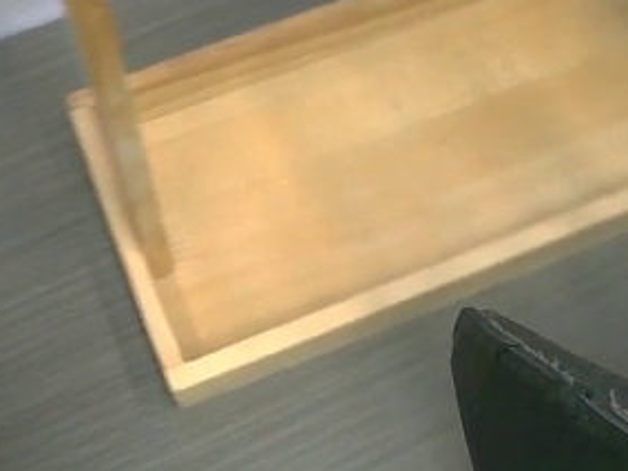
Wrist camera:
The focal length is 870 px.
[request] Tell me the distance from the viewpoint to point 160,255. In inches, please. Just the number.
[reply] 23.1
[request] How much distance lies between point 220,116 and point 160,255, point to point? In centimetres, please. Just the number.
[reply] 14.1
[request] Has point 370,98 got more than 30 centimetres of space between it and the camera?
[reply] Yes
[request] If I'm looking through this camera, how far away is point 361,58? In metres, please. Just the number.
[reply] 0.701
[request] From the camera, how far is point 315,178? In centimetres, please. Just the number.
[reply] 65.7
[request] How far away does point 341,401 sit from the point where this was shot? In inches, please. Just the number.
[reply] 23.4
